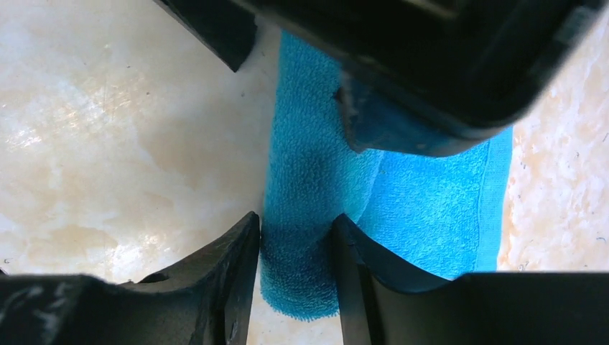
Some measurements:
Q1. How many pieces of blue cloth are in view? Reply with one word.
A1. One

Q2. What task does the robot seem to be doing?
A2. Folding or handling a cloth

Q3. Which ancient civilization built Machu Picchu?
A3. Machu Picchu was built by the Inca.

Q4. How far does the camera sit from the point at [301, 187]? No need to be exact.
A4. About 5 inches.

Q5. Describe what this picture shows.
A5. A folded blue cloth lies on a pale, mottled tan surface, with black gripper parts at the bottom and other dark, blurry parts at the top.

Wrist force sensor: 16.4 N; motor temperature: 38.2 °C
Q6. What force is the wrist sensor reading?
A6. The wrist force sensor reads 16.4 N.

